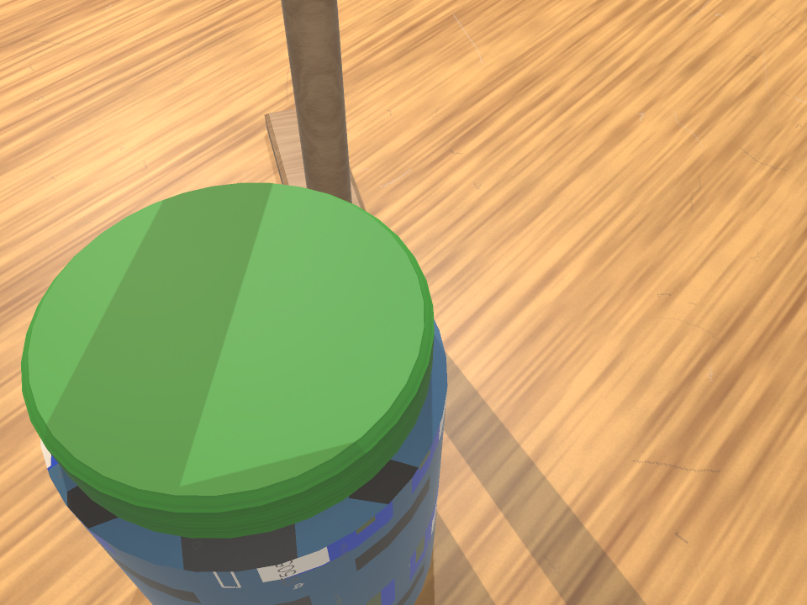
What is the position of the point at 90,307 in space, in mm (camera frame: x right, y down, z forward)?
(-60, 1, 142)

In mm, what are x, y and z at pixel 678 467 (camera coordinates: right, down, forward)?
(92, 55, 244)

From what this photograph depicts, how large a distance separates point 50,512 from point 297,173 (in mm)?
163

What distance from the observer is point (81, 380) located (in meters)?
0.131

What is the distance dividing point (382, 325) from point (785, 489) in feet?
0.566

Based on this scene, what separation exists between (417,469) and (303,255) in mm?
49

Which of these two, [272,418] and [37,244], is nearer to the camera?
[272,418]

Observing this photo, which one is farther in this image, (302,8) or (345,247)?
(302,8)

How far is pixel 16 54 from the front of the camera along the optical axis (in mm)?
395

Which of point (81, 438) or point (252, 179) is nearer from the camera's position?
point (81, 438)

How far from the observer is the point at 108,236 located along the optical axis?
0.504 ft

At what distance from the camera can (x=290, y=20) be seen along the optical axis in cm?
22.3

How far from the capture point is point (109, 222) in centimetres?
31.6

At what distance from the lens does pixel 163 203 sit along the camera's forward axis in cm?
16.0

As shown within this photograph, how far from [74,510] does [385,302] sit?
0.229 feet

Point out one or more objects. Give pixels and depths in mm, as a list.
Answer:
- jar (245, 399): 129 mm

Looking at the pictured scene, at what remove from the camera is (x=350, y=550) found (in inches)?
5.52

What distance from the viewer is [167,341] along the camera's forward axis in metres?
0.137
